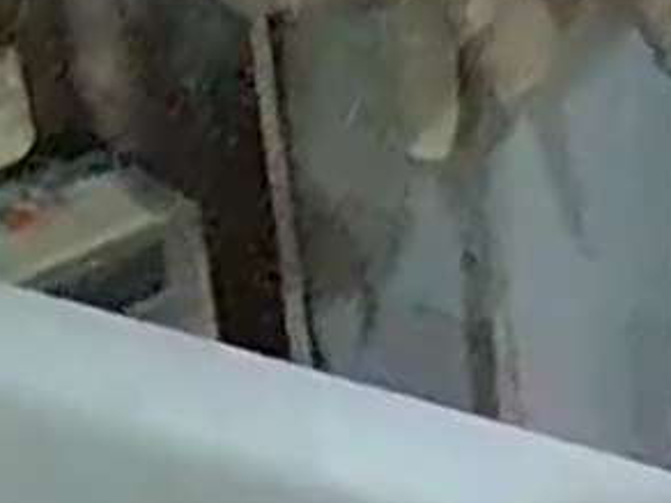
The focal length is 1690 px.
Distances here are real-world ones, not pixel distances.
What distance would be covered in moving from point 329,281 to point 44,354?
5.27 inches

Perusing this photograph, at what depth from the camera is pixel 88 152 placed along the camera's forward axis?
2.125 ft

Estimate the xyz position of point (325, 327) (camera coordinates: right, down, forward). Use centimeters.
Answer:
(-0.4, 3.0, 66.0)

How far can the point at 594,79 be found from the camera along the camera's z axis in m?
0.54

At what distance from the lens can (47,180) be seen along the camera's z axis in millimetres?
652

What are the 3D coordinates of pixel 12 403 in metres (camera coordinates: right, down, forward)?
(-0.101, 0.048, 0.540)

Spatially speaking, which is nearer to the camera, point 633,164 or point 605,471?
point 605,471

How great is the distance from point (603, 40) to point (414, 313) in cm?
16.1

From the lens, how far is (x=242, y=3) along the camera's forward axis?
49.9cm

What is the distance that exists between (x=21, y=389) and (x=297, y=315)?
5.77 inches

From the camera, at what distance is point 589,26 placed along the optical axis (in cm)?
51.5

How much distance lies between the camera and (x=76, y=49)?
631mm

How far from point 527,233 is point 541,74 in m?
0.09

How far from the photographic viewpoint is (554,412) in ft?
2.26

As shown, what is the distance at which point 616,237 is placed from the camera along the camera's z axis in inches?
24.02

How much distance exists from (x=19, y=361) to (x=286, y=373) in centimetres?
8.8

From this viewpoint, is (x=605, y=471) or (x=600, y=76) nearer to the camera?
(x=605, y=471)

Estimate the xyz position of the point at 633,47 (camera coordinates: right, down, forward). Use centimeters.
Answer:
(9.2, -6.3, 52.0)

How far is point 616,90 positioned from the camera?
1.777 feet

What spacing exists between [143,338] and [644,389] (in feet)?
0.74
